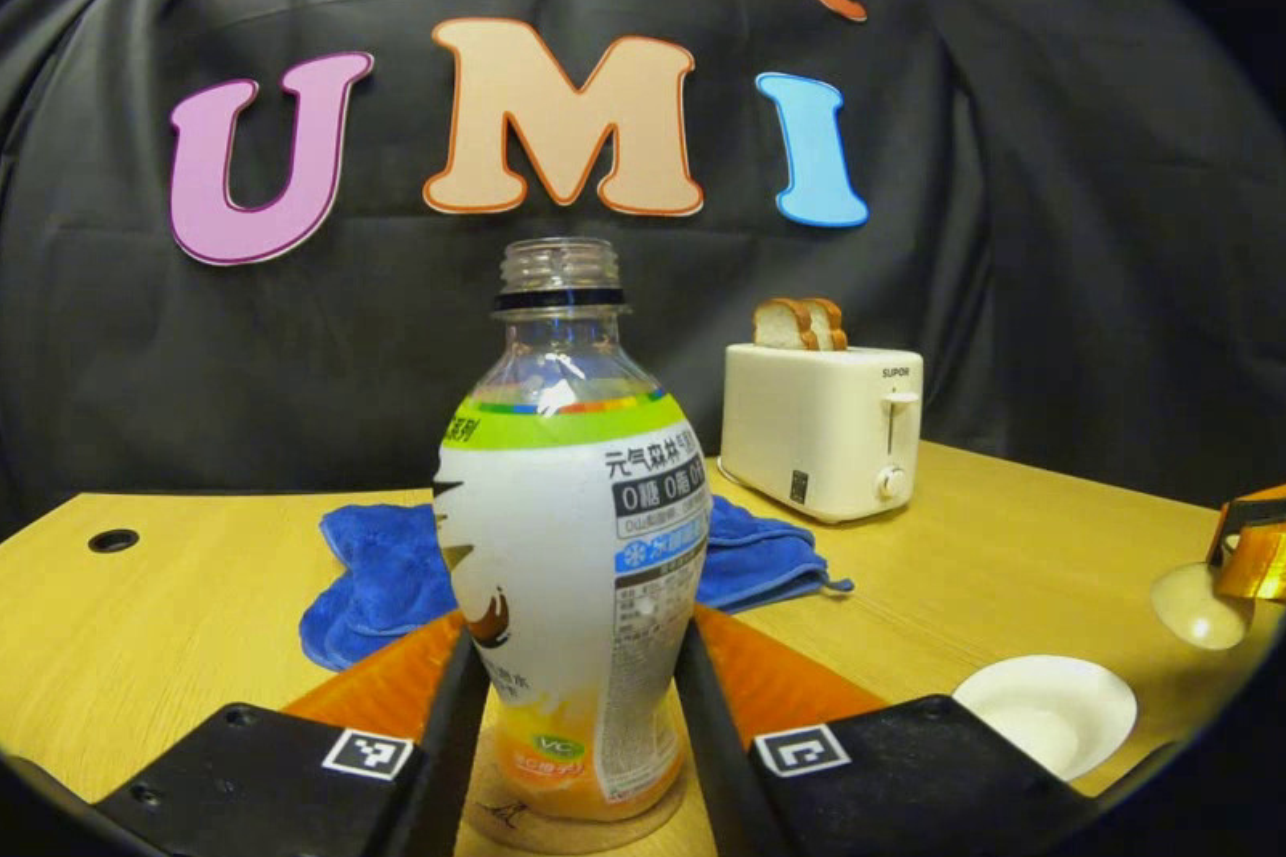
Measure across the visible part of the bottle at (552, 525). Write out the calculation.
Physical size: about 5.2 cm
Endpoints: (435, 512), (705, 542)
Size in the image = sqrt((705 - 435)^2 + (542 - 512)^2) = 272 px
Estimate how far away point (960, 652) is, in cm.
18.9
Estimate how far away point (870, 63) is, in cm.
63.7
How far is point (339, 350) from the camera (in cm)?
50.8
